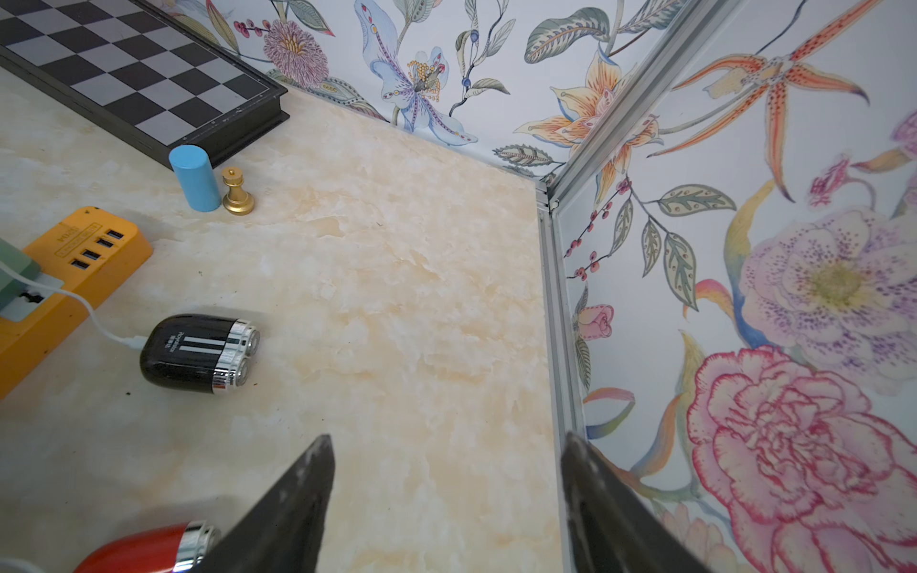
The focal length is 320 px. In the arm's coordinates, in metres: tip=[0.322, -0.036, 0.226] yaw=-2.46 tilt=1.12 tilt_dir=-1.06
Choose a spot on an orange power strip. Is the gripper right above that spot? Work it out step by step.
Orange power strip: pixel (93, 249)
Where the gripper would land: (361, 498)
Gap right in the image ~ -0.244 m
Gap up in the image ~ 0.149 m
Image right, in the arm's axes = (cos(yaw), sin(yaw)) = (cos(-2.46), sin(-2.46)) = (-0.777, -0.630)
Image up, in the arm's axes = (-sin(yaw), cos(yaw)) = (0.630, -0.777)
Move = gap right * image right + gap up * image up = -0.244 * (-0.777, -0.630) + 0.149 * (0.630, -0.777) = (0.283, 0.038) m
New position = tip + move = (0.322, -0.036) + (0.283, 0.038) = (0.605, 0.002) m
Length of the move = sqrt(0.283**2 + 0.038**2) = 0.286 m
Lined up (within 0.02 m)? 0.286 >= 0.02, so no
